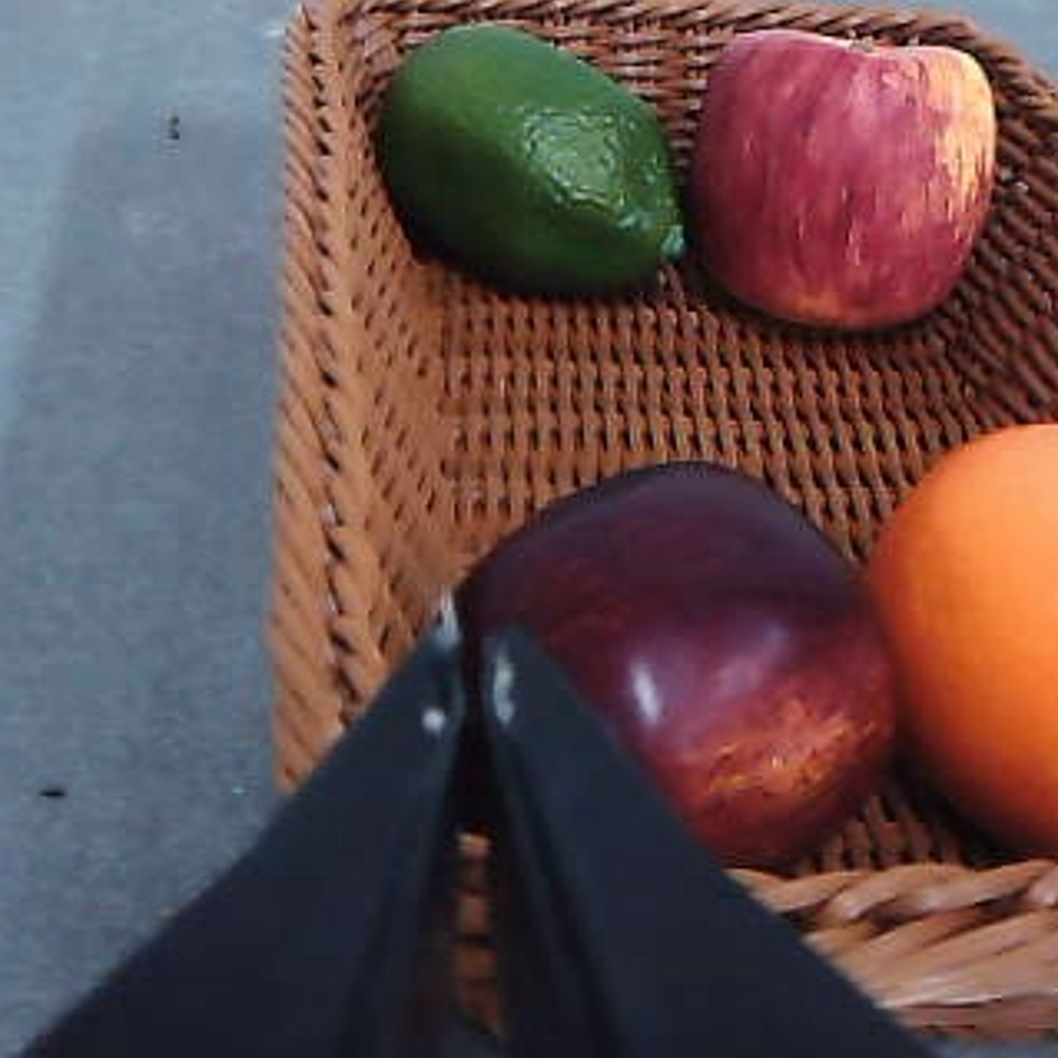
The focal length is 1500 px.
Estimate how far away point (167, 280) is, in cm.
38.9
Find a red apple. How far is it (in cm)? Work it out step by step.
Position in the image: (847, 154)
Edge pixels: (696, 166), (986, 198)
Size in pixels = sqrt((986 - 696)**2 + (198 - 166)**2) = 292 px
Physical size ~ 6.6 cm
Distance from the camera = focal length * physical size / size in pixels = 1500 * 6.6 / 292 = 33.9 cm
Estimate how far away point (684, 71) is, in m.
0.415
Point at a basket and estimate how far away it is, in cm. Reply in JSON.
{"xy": [449, 402], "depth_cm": 33.6}
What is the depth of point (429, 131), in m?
0.359
